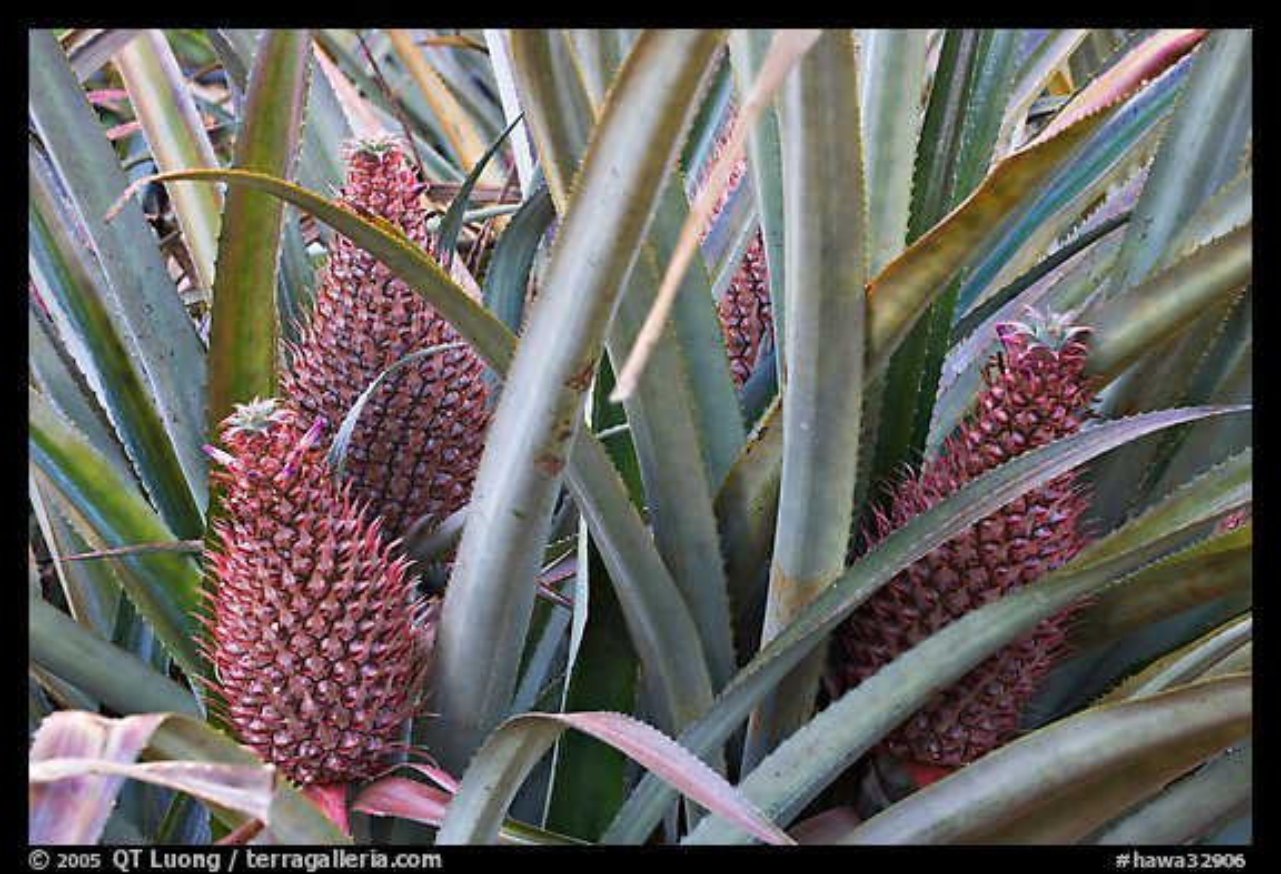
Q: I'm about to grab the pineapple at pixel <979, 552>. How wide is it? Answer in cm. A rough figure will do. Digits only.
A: 10
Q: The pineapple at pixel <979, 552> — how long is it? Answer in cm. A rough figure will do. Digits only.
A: 21
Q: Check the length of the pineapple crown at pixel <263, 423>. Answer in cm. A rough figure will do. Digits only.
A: 5
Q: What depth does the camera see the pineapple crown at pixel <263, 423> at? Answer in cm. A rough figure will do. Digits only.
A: 85
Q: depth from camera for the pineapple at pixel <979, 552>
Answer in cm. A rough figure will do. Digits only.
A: 90
